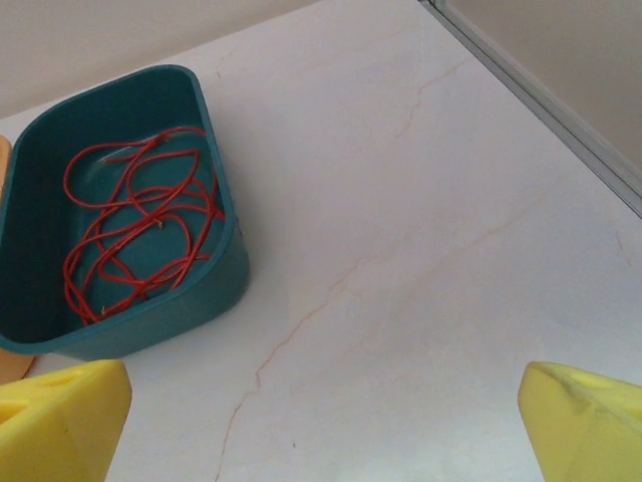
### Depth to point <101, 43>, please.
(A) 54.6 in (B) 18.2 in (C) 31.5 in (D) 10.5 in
B

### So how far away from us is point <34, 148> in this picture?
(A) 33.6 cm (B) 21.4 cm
A

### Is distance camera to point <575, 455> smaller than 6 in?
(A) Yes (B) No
A

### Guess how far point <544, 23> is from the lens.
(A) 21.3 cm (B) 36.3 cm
B

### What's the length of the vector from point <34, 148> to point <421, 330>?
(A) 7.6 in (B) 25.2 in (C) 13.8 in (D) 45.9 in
C

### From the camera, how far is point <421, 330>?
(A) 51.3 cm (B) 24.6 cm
B

